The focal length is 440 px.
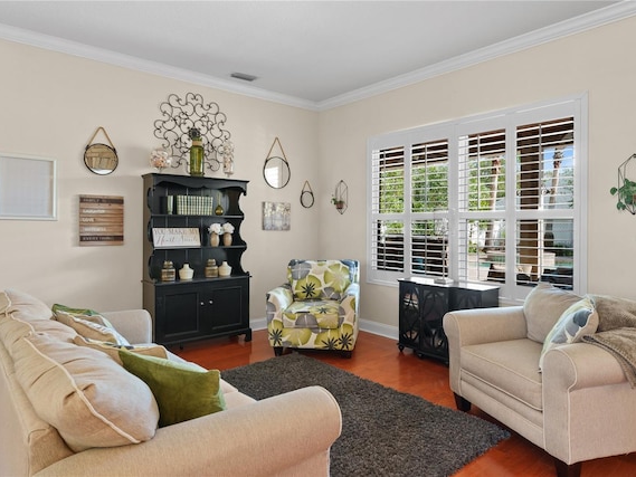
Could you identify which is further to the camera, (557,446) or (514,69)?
(514,69)

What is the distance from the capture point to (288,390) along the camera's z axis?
130 inches

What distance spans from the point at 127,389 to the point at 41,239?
322 cm

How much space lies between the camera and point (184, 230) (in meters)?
4.58

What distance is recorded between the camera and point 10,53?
3.67m

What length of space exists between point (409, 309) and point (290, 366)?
128 centimetres

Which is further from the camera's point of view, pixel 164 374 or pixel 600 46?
pixel 600 46

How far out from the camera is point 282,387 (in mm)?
3369

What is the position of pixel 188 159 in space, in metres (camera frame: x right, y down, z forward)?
(-1.38, -0.84, 4.71)

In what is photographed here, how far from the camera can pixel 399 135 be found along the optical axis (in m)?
4.83

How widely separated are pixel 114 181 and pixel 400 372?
3167mm

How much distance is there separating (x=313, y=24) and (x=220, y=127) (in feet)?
5.94

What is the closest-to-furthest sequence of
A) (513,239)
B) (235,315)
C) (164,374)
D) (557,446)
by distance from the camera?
(164,374) → (557,446) → (513,239) → (235,315)

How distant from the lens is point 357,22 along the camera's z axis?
3.50 m

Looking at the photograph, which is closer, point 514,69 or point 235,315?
point 514,69

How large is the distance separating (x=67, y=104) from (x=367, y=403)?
359cm

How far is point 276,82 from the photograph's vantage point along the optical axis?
491 cm

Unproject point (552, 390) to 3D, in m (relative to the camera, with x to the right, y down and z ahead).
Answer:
(1.16, 0.75, 2.20)

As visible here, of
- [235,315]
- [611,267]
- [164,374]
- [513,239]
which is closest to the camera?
[164,374]

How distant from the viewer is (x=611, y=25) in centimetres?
329

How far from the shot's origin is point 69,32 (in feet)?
12.2

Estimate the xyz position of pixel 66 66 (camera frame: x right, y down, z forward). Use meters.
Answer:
(-2.24, -1.53, 3.95)

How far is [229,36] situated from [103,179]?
177cm
